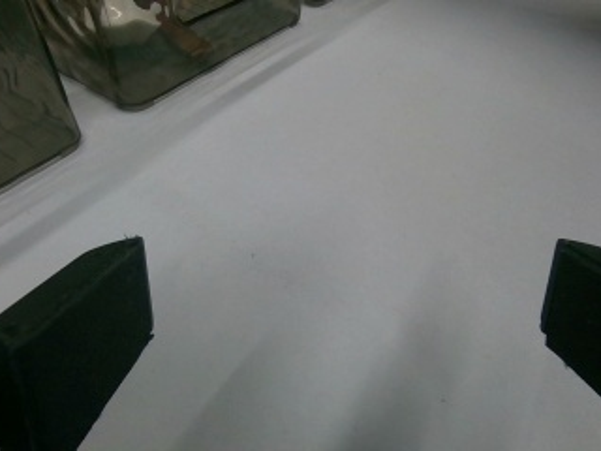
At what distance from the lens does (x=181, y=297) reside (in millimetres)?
143

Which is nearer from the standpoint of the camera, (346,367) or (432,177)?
(346,367)

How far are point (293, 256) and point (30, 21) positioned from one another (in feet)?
0.410

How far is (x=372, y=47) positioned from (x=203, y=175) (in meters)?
0.161

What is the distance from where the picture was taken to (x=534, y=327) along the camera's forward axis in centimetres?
14.7

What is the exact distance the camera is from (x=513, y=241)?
0.173 meters

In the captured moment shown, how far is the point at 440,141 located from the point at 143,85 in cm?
15.3

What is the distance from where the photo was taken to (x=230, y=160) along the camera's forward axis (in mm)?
189

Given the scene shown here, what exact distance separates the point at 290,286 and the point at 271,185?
2.06 inches

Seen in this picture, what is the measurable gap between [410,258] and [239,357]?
0.077 metres

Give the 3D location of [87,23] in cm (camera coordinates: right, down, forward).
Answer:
(-9.1, -8.7, 17.6)

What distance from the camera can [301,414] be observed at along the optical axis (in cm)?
12.2

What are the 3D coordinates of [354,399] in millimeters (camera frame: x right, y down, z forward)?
(17, 54, 126)

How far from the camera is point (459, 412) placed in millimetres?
126

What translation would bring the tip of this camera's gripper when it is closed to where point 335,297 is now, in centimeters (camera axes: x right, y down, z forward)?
(0.0, 1.9, 3.5)

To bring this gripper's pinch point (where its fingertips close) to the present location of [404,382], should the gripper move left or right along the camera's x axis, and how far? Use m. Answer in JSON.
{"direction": "right", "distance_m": 0.021}

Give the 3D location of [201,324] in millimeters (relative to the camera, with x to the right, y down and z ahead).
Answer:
(-33, 33, 137)

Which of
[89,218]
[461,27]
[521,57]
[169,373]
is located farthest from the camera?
[461,27]

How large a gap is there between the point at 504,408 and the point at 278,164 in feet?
0.429

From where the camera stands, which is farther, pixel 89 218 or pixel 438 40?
pixel 438 40

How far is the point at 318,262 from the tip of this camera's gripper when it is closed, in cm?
4.5

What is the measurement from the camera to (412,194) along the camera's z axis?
0.609 feet

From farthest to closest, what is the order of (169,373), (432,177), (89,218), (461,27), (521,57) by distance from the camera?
(461,27), (521,57), (432,177), (89,218), (169,373)

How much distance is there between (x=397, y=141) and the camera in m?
0.209

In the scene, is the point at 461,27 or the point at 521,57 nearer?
the point at 521,57

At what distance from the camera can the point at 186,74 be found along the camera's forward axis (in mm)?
218

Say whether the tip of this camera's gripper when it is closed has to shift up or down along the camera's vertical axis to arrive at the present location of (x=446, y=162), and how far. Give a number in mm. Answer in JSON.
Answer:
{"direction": "up", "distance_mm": 39}
